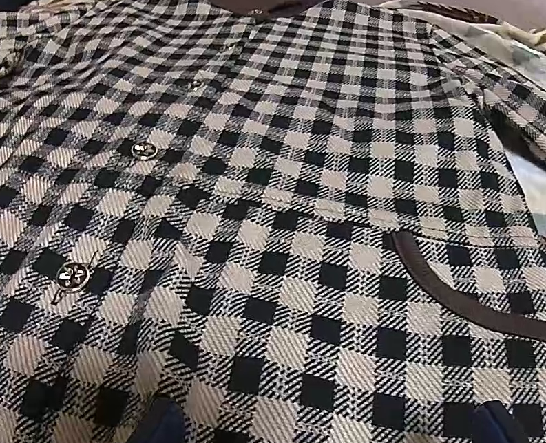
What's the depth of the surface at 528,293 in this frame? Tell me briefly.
Around 16.7 cm.
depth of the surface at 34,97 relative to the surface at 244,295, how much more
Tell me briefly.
Approximately 10.0 cm.
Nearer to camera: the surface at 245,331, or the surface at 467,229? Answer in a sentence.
It's the surface at 245,331.
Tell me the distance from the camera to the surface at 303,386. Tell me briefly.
Maybe 13.5 cm.
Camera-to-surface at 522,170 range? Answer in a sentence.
It's 26.5 cm away.
